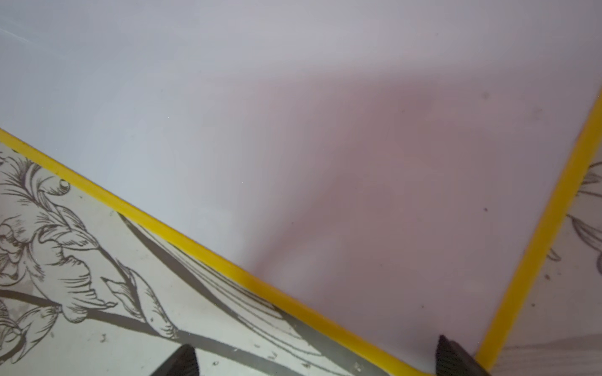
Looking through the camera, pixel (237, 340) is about 11.9 centimeters away.
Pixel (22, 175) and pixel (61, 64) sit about 5.8 centimeters from each other.
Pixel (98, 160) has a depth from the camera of 14.4 centimeters.
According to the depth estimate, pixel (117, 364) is 13.6 centimeters from the camera.
